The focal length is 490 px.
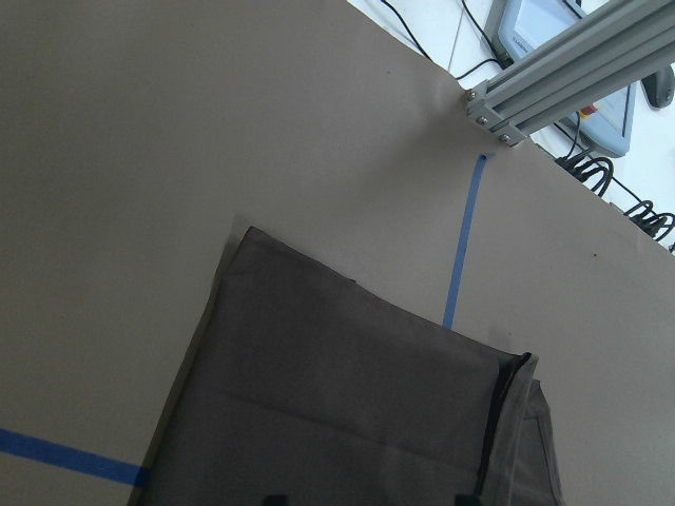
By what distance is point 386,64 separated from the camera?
445 millimetres

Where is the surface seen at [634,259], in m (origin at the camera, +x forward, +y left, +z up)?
(0.592, -0.358, -0.005)

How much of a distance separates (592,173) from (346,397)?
0.496 m

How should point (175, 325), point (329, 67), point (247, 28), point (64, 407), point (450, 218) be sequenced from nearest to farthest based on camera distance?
point (64, 407) < point (175, 325) < point (247, 28) < point (329, 67) < point (450, 218)

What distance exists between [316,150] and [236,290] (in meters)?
0.132

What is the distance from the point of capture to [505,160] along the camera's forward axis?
50.3cm

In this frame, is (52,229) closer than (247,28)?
Yes

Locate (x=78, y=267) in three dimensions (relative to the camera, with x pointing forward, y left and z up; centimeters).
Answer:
(28.0, 14.8, -0.6)

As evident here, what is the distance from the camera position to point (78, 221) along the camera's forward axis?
0.936 feet

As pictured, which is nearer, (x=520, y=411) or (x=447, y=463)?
(x=447, y=463)

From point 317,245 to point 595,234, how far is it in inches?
14.35

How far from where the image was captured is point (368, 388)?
1.181 ft

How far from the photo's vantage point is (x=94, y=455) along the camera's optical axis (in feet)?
0.864

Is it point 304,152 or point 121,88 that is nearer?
point 121,88

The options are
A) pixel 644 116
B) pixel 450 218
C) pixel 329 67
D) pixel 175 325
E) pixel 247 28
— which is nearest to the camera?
pixel 175 325

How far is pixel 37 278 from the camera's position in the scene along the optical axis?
26.8 centimetres

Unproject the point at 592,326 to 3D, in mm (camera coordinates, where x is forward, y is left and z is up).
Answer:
(519, -269, -75)

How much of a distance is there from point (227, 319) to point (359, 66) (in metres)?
0.250

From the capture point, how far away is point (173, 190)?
31.9 centimetres

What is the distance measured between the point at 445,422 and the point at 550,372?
14.3cm

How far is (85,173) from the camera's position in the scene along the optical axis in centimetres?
29.3

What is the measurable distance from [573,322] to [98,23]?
1.608 ft

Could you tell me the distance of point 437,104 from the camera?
46.7 cm
